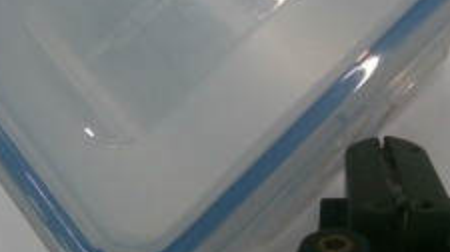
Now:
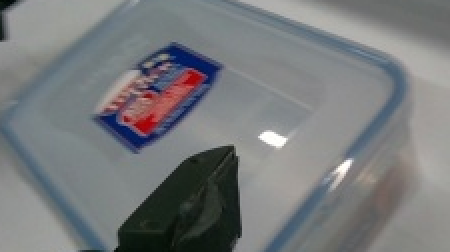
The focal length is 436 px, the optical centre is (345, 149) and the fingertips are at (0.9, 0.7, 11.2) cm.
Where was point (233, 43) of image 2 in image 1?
out of view
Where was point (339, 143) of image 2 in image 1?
[370, 17]
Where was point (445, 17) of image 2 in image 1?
out of view
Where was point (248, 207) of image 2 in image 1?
[227, 90]
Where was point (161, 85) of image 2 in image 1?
out of view
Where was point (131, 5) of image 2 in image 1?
out of view
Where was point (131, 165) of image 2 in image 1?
out of view
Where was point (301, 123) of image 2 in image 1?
out of view
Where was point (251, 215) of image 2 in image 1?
[228, 105]
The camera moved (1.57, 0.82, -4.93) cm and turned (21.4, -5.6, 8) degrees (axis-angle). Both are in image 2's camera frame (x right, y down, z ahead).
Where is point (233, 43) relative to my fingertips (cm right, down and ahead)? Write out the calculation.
Match in image 1: out of view, so can't triangulate
Depth by eye ≈ 19.0 cm
Right of the camera = (x - centre x) * depth / focal length = (233 - 345) * 19.0 / 436 = -4.9 cm
Down from the camera = (y - centre y) * depth / focal length = (43 - 149) * 19.0 / 436 = -4.6 cm
From the fingertips = (right, down, depth) - fingertips = (-4.9, -4.6, 19.0) - (0.9, 0.7, 11.2) = (-5.8, -5.3, 7.8) cm
Between the fingers? no
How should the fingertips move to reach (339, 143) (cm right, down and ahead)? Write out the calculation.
Match in image 1: (370, 17)
Lens distortion: small
Corrected for the turn = (370, 17) rotated by (-21.4, 5.6, -8) degrees = (405, 178)
Disparity in x = 405 - 339 = 66 px
Pixels from centre = 405 - 345 = 60 px
Depth = (focal length * move right - pixels from centre * move ahead) / disparity = (436 * 1.57 - 60 * (-4.93)) / 66 = (684.52 - (-295.8)) / 66 = 980.32 / 66 = 14.9 cm
Right of the camera = (x - centre x) * depth / focal length = (339 - 345) * 14.9 / 436 = -0.2 cm
Down from the camera = (y - centre y) * depth / focal length = (143 - 149) * 14.9 / 436 = -0.2 cm
From the fingertips = (right, down, depth) - fingertips = (-0.2, -0.2, 14.9) - (0.9, 0.7, 11.2) = (-1.1, -0.9, 3.7) cm
Between the fingers? no
